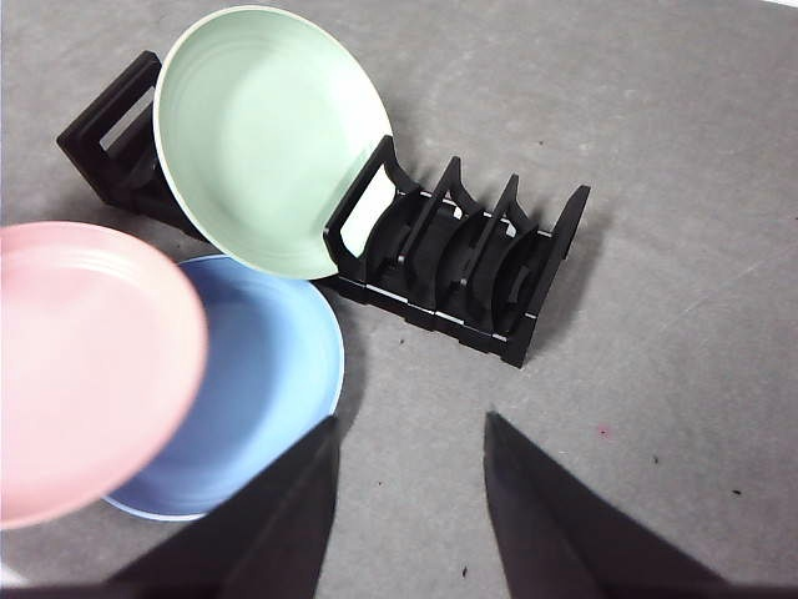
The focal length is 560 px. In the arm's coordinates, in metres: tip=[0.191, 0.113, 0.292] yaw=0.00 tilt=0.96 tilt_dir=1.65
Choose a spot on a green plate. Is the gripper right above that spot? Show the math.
Green plate: at (268, 139)
Spot straight below the gripper: (453, 586)
Gap right in the image: about -0.132 m
Gap up in the image: about 0.302 m
Image right, in the arm's axes = (cos(yaw), sin(yaw)) = (cos(0.00), sin(0.00)) = (1.000, 0.000)
Image up, in the arm's axes = (-sin(yaw), cos(yaw)) = (0.000, 1.000)
Move = gap right * image right + gap up * image up = -0.132 * (1.000, 0.000) + 0.302 * (0.000, 1.000) = (-0.132, 0.302) m
Target = tip + move = (0.191, 0.113) + (-0.132, 0.302) = (0.059, 0.415) m
Length of the move = sqrt((-0.132)^2 + 0.302^2) = 0.330 m
Lined up (within 0.02 m)? 0.330 >= 0.02, so no
